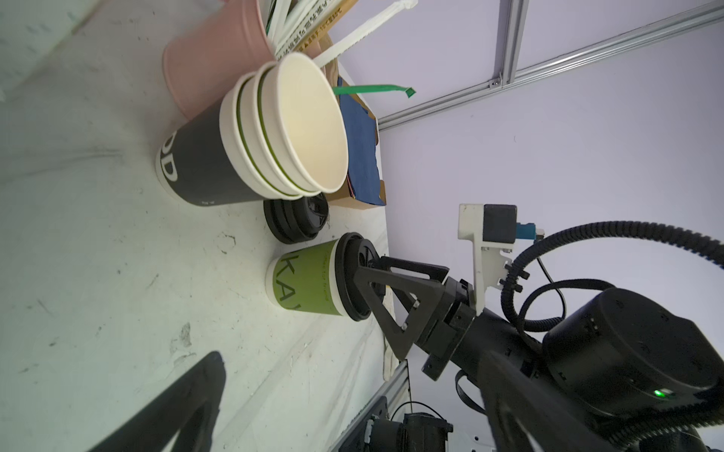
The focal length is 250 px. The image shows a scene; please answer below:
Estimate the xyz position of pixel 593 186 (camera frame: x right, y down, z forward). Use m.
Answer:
(0.608, -0.088, 0.648)

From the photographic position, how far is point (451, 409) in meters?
0.736

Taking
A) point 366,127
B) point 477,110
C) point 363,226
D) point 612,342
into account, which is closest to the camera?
point 612,342

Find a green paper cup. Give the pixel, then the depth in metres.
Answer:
(305,286), 0.271 metres

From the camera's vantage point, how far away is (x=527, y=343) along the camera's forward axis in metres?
0.212

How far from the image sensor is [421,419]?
416 millimetres

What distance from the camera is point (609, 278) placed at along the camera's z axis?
2.027ft

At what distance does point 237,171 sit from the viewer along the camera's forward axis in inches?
6.71

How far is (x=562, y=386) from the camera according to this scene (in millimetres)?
177

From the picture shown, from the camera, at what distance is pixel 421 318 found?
209mm

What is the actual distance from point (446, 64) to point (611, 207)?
1.764ft

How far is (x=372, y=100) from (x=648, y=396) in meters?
0.803

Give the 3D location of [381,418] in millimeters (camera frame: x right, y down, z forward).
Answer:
(53, 381, 526)

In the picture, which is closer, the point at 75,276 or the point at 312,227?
the point at 75,276

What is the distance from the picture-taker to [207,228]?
24.6 centimetres

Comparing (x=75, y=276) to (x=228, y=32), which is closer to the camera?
(x=75, y=276)

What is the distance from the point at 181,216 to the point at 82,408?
133mm

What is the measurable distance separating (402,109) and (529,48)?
0.359 meters
